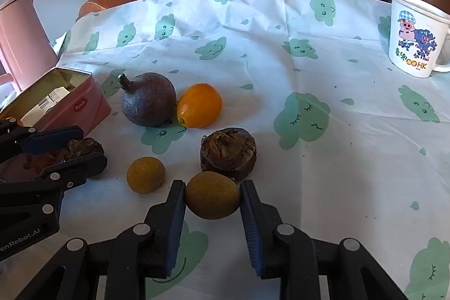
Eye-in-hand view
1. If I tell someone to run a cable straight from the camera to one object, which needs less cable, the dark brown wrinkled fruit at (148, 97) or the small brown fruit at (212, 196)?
The small brown fruit.
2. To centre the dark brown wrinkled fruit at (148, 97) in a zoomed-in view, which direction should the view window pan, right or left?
Left.
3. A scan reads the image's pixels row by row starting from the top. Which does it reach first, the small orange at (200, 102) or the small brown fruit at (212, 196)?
The small orange.
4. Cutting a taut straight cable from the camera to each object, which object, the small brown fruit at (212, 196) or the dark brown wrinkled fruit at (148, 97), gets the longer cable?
The dark brown wrinkled fruit.
